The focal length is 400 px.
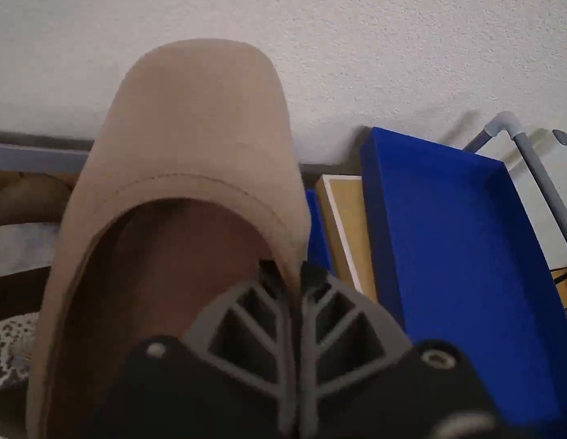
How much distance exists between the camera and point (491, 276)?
0.371 meters

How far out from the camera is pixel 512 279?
37.7 centimetres

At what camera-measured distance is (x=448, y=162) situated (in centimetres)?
42.2

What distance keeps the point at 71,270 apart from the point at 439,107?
0.408 metres

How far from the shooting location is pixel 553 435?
287mm

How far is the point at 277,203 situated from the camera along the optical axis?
0.114 meters

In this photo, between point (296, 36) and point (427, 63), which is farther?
point (427, 63)

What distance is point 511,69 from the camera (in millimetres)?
371

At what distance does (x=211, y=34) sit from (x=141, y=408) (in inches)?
11.27

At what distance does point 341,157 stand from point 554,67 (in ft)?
0.848

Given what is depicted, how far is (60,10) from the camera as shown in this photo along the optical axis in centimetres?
25.2

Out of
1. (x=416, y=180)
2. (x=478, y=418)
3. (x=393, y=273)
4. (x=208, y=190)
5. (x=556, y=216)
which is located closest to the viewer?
(x=478, y=418)

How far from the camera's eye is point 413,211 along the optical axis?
380mm

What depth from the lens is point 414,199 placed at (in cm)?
39.2

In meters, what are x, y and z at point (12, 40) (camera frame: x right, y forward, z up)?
(-0.207, 0.265, 0.131)

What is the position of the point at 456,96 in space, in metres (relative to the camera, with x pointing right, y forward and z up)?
(0.187, 0.400, 0.129)

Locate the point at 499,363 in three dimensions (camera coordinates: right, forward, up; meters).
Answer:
(0.180, 0.321, -0.124)

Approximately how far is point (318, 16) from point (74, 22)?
0.185 meters

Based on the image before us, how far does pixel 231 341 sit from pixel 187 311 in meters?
0.056

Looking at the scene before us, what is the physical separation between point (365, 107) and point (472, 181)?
0.158 m

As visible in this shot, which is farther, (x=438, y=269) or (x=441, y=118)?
(x=441, y=118)

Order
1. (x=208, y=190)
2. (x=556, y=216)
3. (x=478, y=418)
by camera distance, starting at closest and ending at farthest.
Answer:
(x=478, y=418) < (x=208, y=190) < (x=556, y=216)

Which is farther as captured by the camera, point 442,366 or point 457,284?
point 457,284
